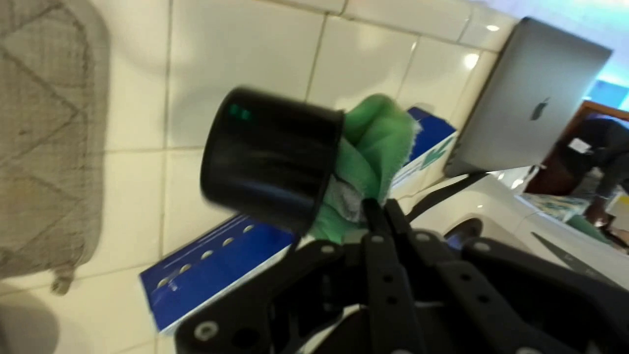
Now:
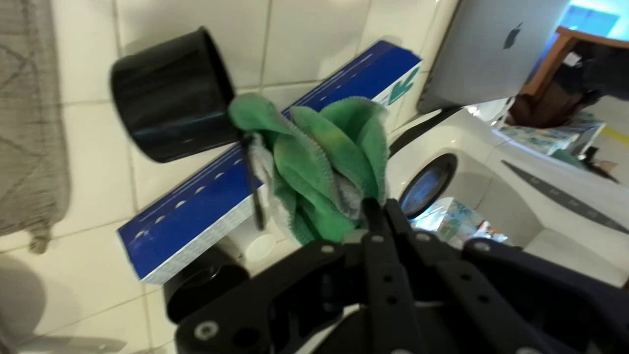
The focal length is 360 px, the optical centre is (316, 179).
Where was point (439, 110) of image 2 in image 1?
[465, 175]
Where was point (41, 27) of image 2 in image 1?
[101, 81]
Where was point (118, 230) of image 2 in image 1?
[140, 274]
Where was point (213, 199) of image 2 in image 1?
[237, 252]
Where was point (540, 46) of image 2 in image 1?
[565, 118]
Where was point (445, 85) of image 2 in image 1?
[473, 151]
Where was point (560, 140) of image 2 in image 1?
[577, 205]
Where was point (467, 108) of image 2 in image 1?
[492, 174]
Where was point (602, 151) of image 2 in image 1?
[619, 219]
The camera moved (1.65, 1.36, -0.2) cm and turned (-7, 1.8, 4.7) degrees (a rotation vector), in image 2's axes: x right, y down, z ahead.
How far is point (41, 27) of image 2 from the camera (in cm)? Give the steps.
In image 1: (101, 81)
Lens distortion: small
Corrected for the turn = (101, 81) rotated by (7, -1.8, -4.7) degrees = (67, 49)
Parallax in x = 67 - 41 = 26 px
Pixels from centre = 67 - 316 = -249 px
Depth = (focal length * move right - pixels from centre * move ahead) / parallax = (360 * 1.65 - (-249) * (-0.2)) / 26 = (594 - 49.8) / 26 = 544.2 / 26 = 20.9 cm
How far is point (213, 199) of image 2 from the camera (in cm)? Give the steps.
In image 1: (237, 252)
Lens distortion: small
Corrected for the turn = (237, 252) rotated by (7, -1.8, -4.7) degrees = (231, 214)
Parallax in x = 231 - 213 = 18 px
Pixels from centre = 231 - 316 = -85 px
Depth = (focal length * move right - pixels from centre * move ahead) / parallax = (360 * 1.65 - (-85) * (-0.2)) / 18 = (594 - 17) / 18 = 577 / 18 = 32.1 cm
